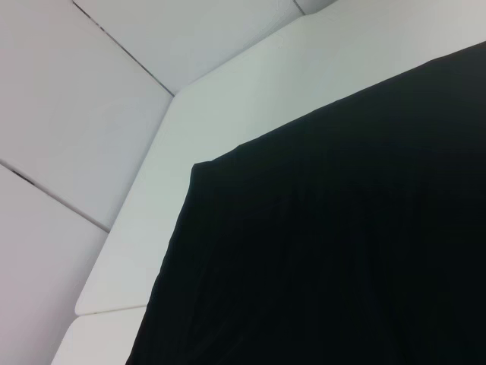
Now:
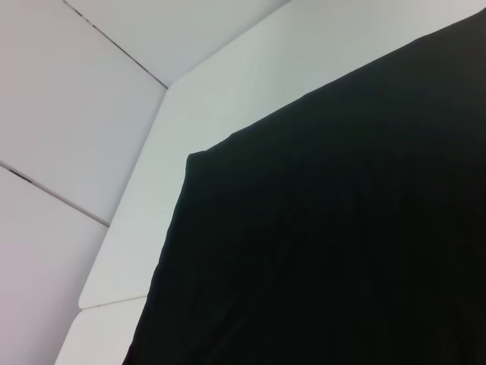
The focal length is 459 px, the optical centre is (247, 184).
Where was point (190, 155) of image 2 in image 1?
[195, 165]
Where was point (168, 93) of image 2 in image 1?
[174, 100]
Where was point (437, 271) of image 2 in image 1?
[450, 297]
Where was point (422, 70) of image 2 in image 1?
[436, 92]
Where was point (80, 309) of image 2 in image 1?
[76, 316]
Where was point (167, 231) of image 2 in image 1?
[169, 240]
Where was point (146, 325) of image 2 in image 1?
[145, 335]
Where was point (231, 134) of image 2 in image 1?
[238, 145]
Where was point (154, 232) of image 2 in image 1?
[156, 240]
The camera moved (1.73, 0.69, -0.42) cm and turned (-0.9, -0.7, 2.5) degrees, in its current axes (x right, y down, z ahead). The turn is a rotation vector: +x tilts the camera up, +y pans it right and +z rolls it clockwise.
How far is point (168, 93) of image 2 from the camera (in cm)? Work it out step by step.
Same point in image 1: (174, 100)
Lens distortion: small
Without the rotation = (174, 100) rotated by (0.9, 0.7, -2.5) degrees = (176, 96)
Parallax in x = 176 − 168 = 8 px, too small to triangulate
Depth ≈ 110.7 cm
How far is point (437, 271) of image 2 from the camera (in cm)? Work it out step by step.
Same point in image 1: (450, 297)
Lens distortion: small
Without the rotation = (450, 297) rotated by (0.9, 0.7, -2.5) degrees = (461, 281)
Parallax in x = 461 − 437 = 24 px
Pixels from centre = 461 − 247 = 214 px
Depth = (focal length × move right − pixels from centre × move ahead) ÷ parallax = (459 × 1.73 − 214 × (-0.42)) ÷ 24 = (794.07 − (-89.88)) ÷ 24 = 883.95 ÷ 24 = 36.8 cm
